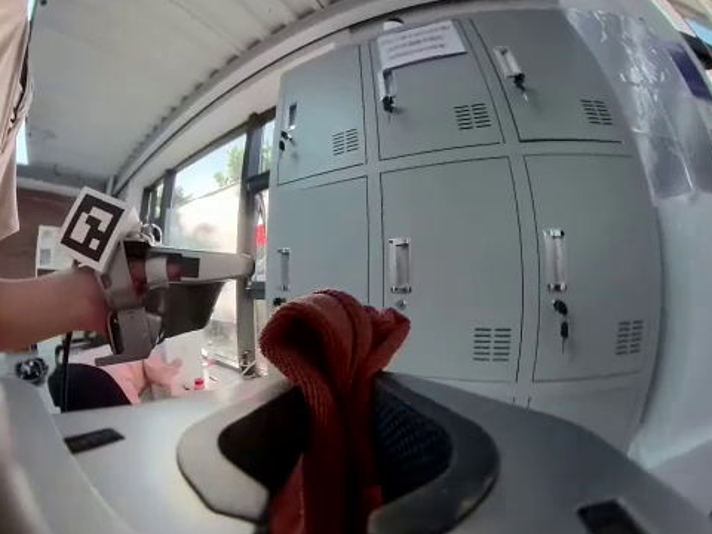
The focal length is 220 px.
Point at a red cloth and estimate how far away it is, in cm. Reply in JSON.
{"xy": [328, 343], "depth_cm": 9.1}
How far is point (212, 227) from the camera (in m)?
1.99
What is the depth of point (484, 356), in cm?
35.2
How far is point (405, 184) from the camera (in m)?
0.44
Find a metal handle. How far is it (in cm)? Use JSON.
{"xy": [401, 248], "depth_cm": 43.7}
